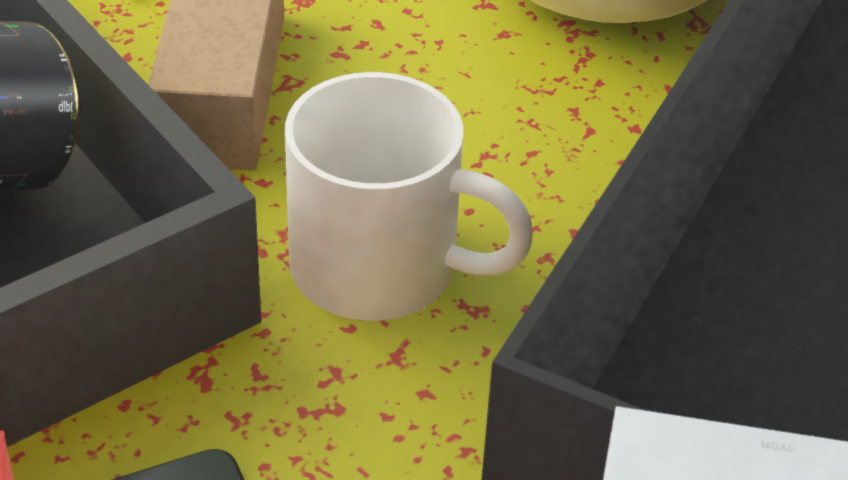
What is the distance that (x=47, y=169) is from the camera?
0.74 metres

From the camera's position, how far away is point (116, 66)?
2.503 feet

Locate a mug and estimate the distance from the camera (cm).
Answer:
[387, 224], 72.1 cm

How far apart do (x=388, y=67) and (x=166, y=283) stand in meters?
0.23

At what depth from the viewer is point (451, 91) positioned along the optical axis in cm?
87.6

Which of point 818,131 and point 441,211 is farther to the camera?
point 818,131

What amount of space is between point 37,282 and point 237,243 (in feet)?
0.29

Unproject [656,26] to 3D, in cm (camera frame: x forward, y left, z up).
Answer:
(92.1, -12.4, 11.4)

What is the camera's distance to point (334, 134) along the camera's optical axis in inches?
30.47

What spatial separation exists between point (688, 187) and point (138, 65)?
294 millimetres

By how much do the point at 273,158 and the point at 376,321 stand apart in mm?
118

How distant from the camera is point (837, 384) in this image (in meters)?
0.74

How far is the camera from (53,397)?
2.306 feet

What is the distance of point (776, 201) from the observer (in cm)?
82.1

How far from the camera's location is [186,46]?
820mm

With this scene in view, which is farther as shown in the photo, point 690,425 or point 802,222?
point 802,222

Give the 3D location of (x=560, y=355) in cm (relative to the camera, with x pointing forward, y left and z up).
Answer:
(65.3, -5.2, -4.4)

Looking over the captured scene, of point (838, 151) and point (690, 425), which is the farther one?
point (838, 151)
